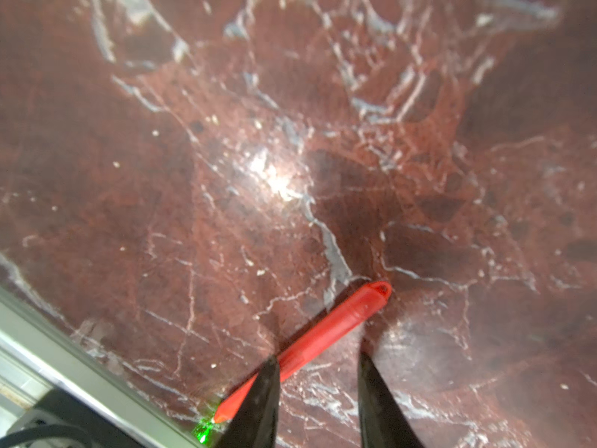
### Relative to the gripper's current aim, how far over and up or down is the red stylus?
1.5 cm to the right, 3.2 cm up

